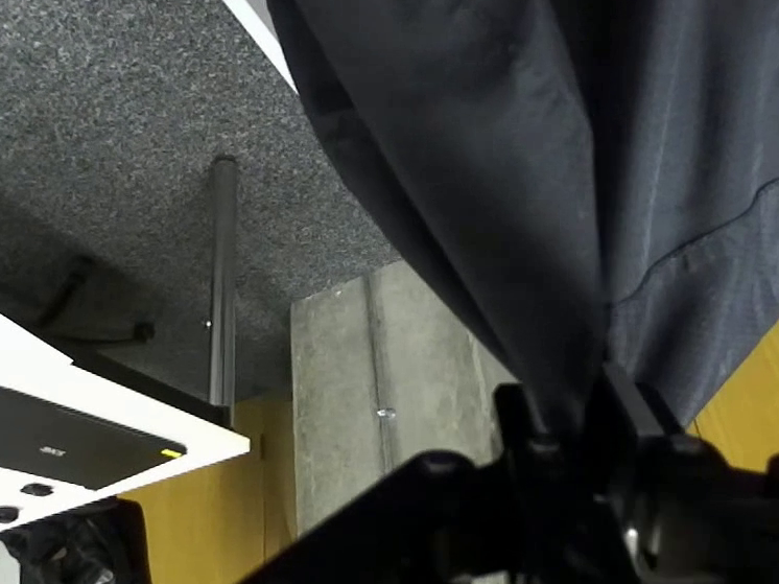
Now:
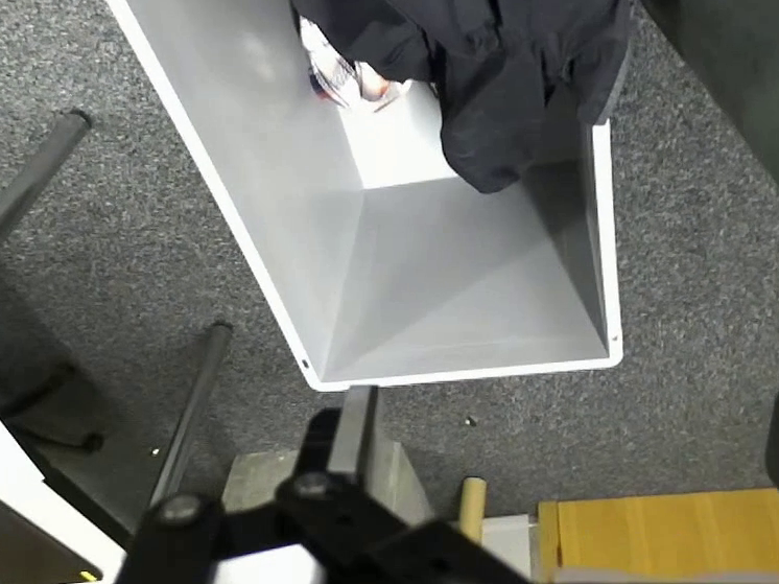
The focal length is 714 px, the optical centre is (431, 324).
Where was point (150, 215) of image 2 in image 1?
[91, 44]
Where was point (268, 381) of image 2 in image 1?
[297, 212]
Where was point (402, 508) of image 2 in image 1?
hidden
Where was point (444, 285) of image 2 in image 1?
out of view
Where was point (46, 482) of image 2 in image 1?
[77, 364]
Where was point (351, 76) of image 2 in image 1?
out of view
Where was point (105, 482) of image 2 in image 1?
[173, 368]
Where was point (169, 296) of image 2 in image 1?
[153, 142]
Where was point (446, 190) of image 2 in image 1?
out of view
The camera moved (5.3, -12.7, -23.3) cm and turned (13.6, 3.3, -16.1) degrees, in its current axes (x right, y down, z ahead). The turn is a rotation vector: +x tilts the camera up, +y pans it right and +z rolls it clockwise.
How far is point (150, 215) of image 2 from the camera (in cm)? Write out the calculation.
In image 1: (91, 44)
Lens distortion: small
Without the rotation = (91, 44) rotated by (-13.6, -3.3, 16.1) degrees = (132, 137)
Parallax in y = 137 − 215 = -78 px
Pixels from centre = 137 − 324 = -187 px
Depth = (focal length × move down − pixels from centre × move ahead) ÷ parallax = (714 × (-12.7) − (-187) × (-23.3)) ÷ (-78) = (-9067.8 − 4357.1) ÷ (-78) = -13424.9 ÷ (-78) = 172.1 cm
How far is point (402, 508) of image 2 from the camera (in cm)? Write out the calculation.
In image 1: hidden, so can't triangulate
Depth ≈ 226.7 cm
